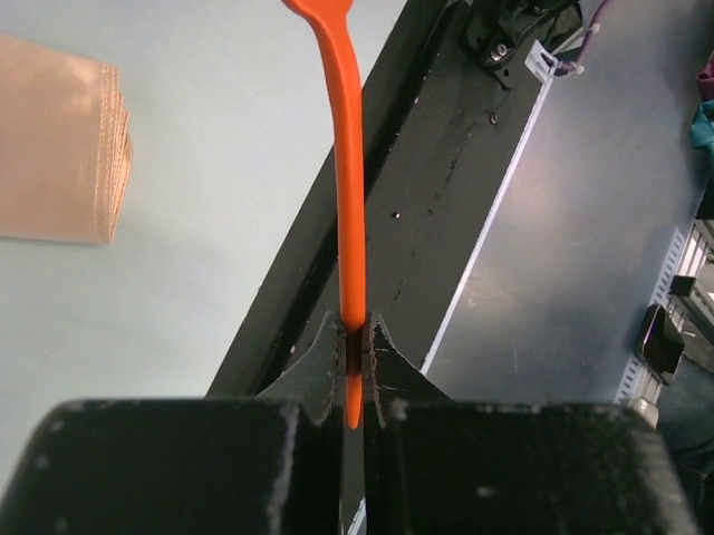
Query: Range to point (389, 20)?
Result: Roughly 32.1 cm
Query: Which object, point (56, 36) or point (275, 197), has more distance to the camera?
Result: Point (275, 197)
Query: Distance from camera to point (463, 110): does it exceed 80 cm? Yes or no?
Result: No
